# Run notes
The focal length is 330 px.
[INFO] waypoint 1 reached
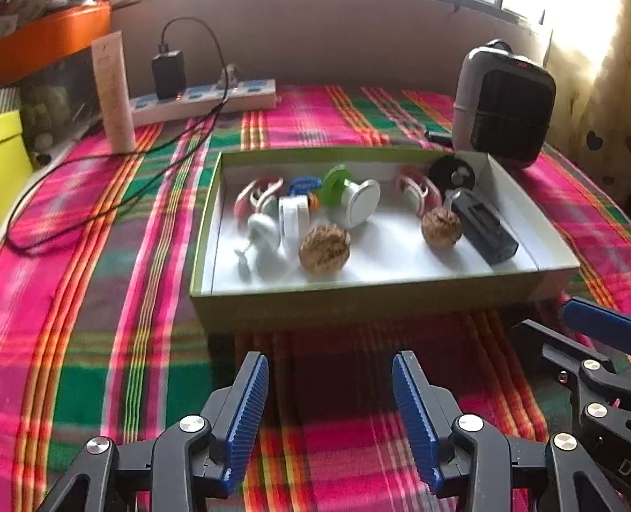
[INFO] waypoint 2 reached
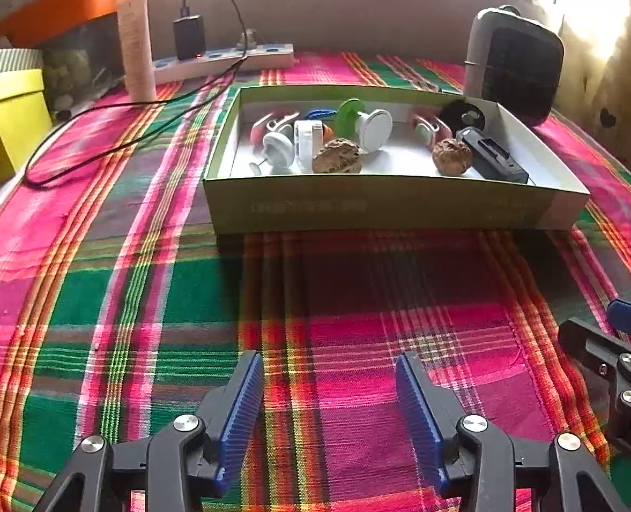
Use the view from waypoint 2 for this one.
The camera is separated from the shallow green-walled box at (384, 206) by 17 cm.
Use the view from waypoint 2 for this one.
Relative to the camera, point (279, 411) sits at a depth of 11 cm.
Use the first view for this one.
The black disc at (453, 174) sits 25 cm from the camera.
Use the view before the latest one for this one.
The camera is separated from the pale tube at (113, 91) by 28 cm.
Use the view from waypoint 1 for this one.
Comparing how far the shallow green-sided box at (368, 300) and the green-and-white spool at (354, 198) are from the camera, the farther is the green-and-white spool.
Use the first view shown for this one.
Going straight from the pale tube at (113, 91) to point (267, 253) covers 27 cm.
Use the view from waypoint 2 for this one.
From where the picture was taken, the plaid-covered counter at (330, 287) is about 15 cm away.
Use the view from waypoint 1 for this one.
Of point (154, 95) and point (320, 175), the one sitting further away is point (154, 95).
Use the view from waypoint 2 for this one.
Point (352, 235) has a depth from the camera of 18 cm.
